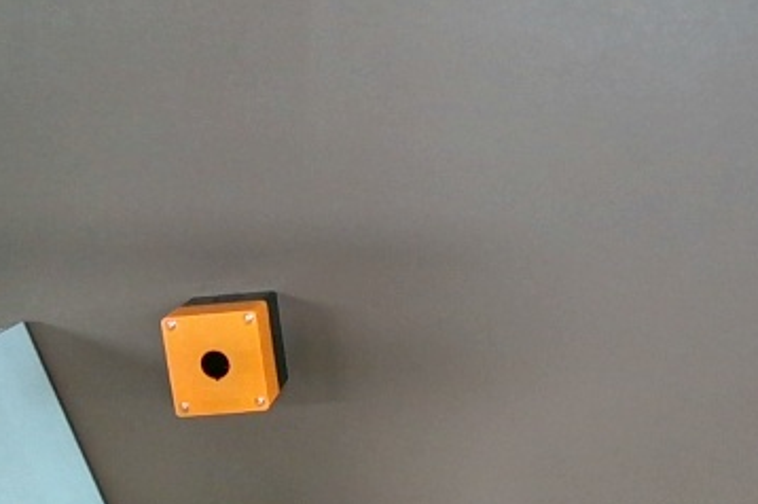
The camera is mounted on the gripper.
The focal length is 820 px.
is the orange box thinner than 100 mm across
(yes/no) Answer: Yes.
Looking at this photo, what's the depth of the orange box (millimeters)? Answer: I'd say 601 mm.
